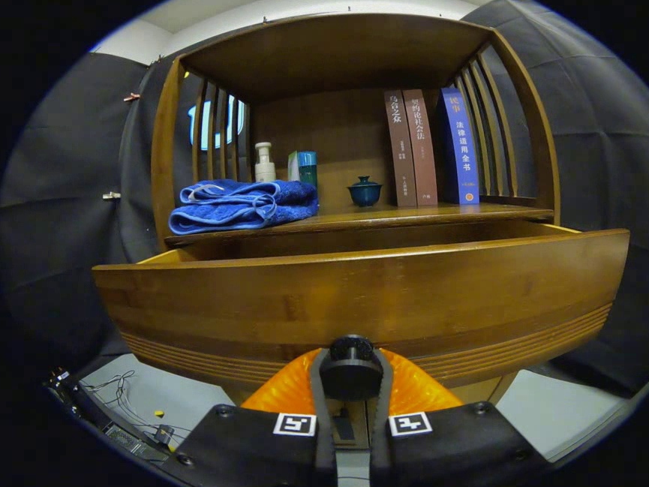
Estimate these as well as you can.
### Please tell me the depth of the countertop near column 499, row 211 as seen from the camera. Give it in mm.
Roughly 234 millimeters.

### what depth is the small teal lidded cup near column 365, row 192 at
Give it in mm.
The depth is 471 millimeters.

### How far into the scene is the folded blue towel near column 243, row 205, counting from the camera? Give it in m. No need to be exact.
0.28 meters or so.

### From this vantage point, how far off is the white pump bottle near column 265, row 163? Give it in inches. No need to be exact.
Roughly 19 inches.

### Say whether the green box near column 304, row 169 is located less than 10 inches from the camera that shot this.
no

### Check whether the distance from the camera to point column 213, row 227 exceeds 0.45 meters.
no

